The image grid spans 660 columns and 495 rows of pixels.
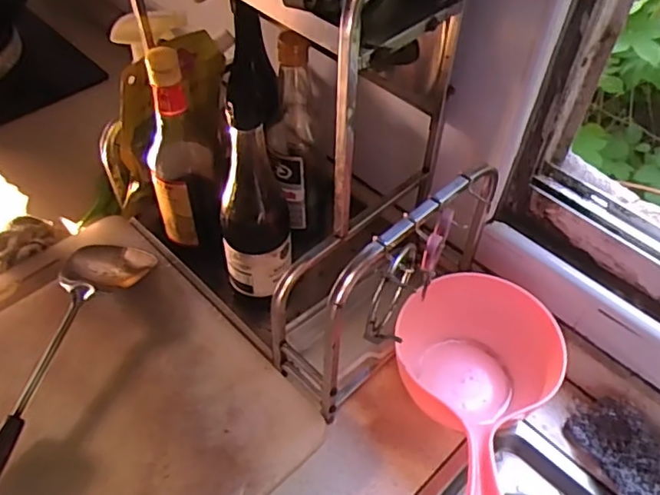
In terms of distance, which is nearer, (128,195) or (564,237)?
(564,237)

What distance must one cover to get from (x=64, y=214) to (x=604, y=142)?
1014mm

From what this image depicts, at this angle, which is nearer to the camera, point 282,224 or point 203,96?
point 282,224

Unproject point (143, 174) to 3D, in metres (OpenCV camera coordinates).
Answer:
(-0.203, -0.079, 0.638)

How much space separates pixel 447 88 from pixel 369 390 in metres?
0.309

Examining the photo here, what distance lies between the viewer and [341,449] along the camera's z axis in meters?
0.566

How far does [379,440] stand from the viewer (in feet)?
1.885

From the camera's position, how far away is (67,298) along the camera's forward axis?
0.609m

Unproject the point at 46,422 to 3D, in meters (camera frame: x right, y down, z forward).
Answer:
(-0.261, 0.161, 0.541)

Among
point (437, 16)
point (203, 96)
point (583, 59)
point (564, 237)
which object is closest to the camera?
point (437, 16)

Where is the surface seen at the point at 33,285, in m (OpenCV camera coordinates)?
(-0.336, 0.043, 0.666)

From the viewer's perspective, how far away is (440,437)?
22.67 inches

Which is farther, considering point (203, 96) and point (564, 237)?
point (203, 96)

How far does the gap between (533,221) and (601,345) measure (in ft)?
0.454

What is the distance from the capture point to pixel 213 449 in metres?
0.543

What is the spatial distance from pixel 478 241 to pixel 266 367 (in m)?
0.249

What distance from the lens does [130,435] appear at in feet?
1.787

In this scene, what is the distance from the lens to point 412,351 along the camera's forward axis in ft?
2.093

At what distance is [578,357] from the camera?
23.37 inches

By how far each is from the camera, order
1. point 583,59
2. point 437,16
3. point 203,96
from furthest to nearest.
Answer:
point 203,96
point 583,59
point 437,16

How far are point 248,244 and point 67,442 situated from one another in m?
0.243

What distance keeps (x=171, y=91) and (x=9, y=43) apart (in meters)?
0.524

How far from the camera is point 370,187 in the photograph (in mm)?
704
